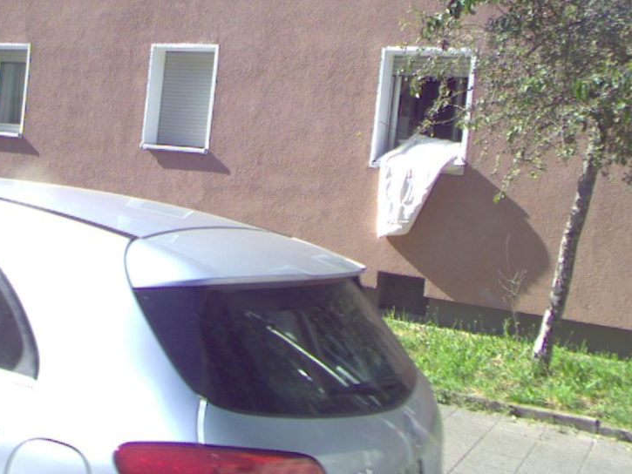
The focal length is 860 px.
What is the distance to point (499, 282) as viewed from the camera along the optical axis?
10.2 meters

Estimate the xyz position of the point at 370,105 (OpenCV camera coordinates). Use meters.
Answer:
(0.62, -1.53, 10.71)

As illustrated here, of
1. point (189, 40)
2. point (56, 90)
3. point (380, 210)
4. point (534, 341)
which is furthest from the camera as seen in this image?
point (56, 90)

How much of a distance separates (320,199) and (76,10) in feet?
15.5

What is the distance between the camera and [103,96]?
1210 centimetres

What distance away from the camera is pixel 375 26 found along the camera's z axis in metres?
10.7

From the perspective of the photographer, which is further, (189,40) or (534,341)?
(189,40)

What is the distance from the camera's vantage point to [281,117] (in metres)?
11.1

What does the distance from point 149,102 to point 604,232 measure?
19.4 feet

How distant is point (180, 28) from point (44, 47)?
2379 mm

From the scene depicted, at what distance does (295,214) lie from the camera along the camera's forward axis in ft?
36.3

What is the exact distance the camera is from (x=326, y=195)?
10.9 meters

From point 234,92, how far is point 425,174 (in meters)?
2.75

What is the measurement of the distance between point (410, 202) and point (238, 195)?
227cm

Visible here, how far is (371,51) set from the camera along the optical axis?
10.7 meters

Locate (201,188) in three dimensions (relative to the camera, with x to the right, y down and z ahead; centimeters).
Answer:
(-154, -63, 1154)

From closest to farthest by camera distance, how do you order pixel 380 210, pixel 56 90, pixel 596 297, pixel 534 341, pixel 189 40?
pixel 534 341 → pixel 596 297 → pixel 380 210 → pixel 189 40 → pixel 56 90

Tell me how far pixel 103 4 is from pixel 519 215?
636 centimetres

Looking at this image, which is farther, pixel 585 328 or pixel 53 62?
pixel 53 62

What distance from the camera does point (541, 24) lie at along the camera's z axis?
23.0 ft

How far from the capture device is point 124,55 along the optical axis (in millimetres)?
11971

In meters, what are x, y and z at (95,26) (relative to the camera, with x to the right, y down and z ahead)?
(-3.20, -2.98, 12.15)

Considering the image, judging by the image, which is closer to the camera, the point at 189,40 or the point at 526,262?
the point at 526,262
